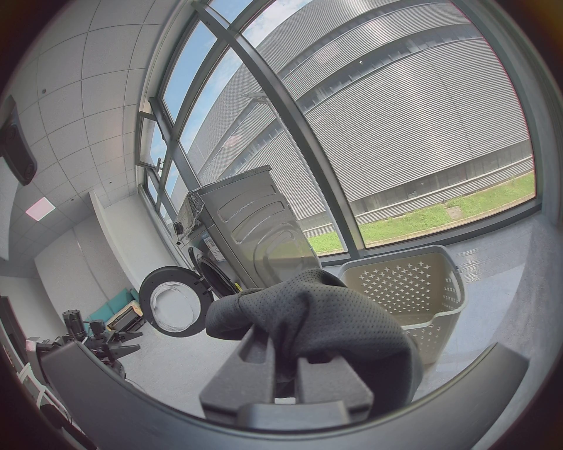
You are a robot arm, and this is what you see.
When the point at (279, 250) and the point at (152, 195) are compared by distance to the camera, the closer is the point at (279, 250).
Measured from the camera, the closer of the point at (242, 267) and the point at (355, 168) is the point at (242, 267).
The distance from the camera to the point at (240, 278) is 45.5 centimeters.
A straight line from the point at (279, 250) to the point at (240, 278) would be 19.4 centimeters long.
The distance from the camera to the point at (149, 165) is 238.1 centimeters.
